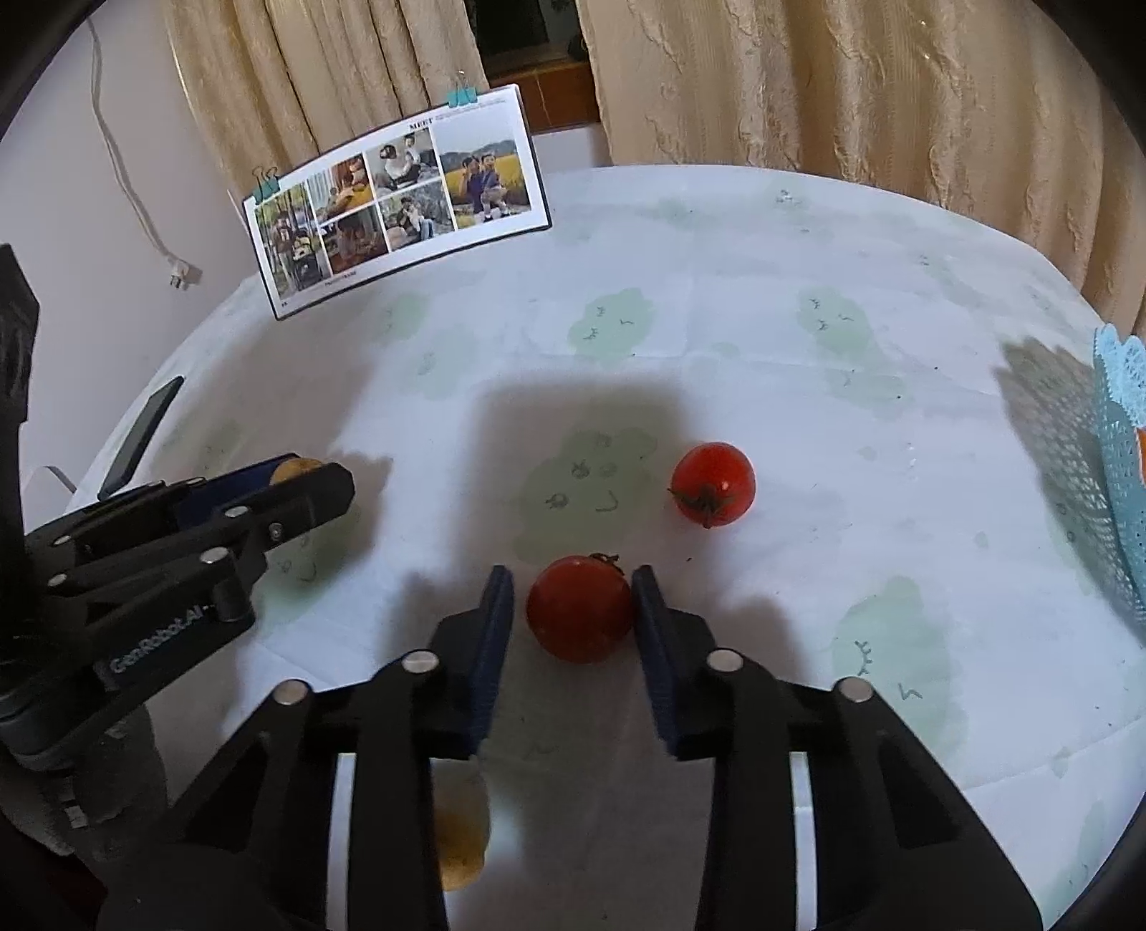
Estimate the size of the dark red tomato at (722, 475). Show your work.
True size ≈ 2.6 cm
Edges: (684, 514), (744, 454)
Size in the image = √((744 − 684)² + (514 − 454)²) = 85 px
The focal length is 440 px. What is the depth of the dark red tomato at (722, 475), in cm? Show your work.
Distance from the camera = focal length × true size / size in the image = 440 × 2.6 / 85 = 13.5 cm
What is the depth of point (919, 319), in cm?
18.5
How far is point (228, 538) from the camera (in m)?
0.09
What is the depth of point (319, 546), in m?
0.16
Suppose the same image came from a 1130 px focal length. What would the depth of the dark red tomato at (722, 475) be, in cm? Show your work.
Distance from the camera = focal length × true size / size in the image = 1130 × 2.6 / 85 = 34.6 cm
